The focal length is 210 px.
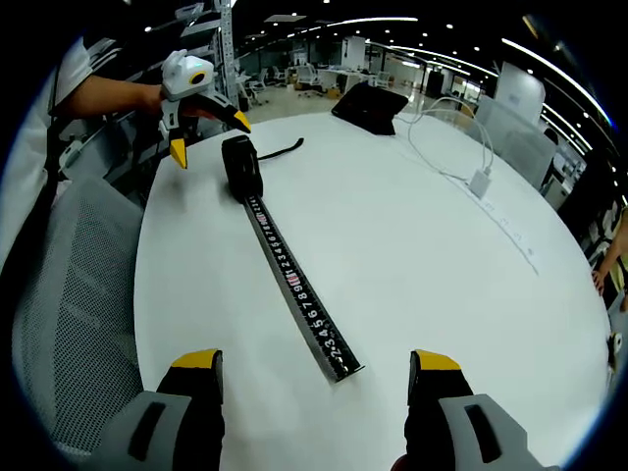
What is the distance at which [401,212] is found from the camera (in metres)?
0.276

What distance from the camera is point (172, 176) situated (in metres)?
0.351

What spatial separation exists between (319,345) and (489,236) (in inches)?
12.63

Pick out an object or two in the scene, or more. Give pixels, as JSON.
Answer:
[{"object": "grey mesh chair", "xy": [79, 295]}]

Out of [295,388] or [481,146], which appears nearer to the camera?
[295,388]

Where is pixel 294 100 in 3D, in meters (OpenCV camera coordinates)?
(-0.400, -2.827, 3.157)

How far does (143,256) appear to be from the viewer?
0.724 ft

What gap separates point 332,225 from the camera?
0.257 meters

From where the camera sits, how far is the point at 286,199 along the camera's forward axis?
28.5 centimetres

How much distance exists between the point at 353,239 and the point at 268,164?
220 millimetres

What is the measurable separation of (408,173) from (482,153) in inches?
20.05

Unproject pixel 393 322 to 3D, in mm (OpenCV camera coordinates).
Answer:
(75, 69, 183)

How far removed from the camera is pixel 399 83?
11.854ft

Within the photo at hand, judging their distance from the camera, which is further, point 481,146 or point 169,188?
point 481,146

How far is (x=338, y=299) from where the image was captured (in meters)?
0.197

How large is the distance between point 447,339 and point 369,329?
0.088m

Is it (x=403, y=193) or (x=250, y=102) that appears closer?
(x=403, y=193)

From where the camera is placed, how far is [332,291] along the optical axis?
0.201 meters
